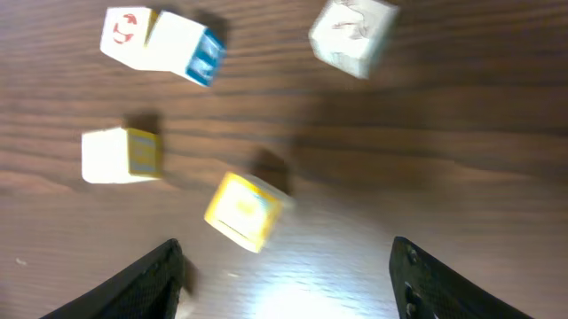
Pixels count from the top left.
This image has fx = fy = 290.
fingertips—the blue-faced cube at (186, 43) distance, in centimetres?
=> About 13.1 centimetres
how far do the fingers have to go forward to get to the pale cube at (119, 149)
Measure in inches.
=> About 3.2 inches
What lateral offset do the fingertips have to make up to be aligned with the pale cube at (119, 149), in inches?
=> 3.8 inches left
